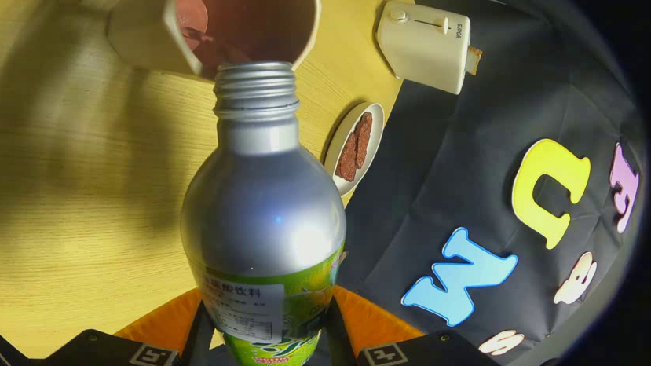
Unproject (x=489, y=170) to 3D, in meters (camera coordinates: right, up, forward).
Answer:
(0.468, 0.040, 0.617)

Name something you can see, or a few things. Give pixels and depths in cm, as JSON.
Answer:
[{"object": "cream toaster", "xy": [424, 46], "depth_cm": 36.8}, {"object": "small plate", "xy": [355, 147], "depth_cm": 48.8}]

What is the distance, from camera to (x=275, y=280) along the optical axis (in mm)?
77

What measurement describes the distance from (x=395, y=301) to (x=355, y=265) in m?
0.194

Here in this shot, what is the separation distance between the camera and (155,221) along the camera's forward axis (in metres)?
0.225

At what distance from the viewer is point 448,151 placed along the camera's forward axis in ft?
2.164

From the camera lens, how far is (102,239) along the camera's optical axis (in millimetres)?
178

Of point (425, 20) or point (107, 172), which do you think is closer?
point (107, 172)

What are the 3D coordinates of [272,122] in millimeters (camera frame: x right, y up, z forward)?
(-16, 21, 75)

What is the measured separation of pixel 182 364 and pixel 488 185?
0.762 m

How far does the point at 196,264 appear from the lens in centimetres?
7.9

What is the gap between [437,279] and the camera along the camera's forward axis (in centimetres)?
67.1

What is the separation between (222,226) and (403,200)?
68.7 cm

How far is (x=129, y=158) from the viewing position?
178mm

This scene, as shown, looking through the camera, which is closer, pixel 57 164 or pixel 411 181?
pixel 57 164

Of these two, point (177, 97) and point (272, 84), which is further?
point (177, 97)

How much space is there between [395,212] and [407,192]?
0.073 metres

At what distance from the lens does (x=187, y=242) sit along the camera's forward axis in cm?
7.9
